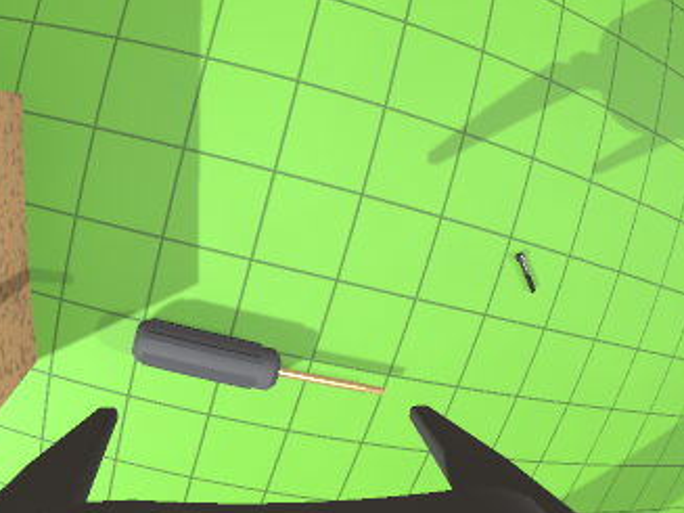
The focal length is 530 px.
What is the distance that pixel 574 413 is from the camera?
0.296 meters

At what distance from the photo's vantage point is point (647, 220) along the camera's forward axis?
10.90 inches

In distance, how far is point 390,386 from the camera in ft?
0.860

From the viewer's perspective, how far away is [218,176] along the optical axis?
0.725ft

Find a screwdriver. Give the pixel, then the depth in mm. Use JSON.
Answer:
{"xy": [220, 359], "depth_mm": 220}

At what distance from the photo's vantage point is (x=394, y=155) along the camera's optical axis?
0.773 ft

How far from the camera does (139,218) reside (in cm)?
21.8

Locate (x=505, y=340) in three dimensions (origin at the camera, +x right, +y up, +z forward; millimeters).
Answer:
(87, -44, 271)

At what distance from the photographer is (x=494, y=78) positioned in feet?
0.781

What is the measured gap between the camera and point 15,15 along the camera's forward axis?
0.184m
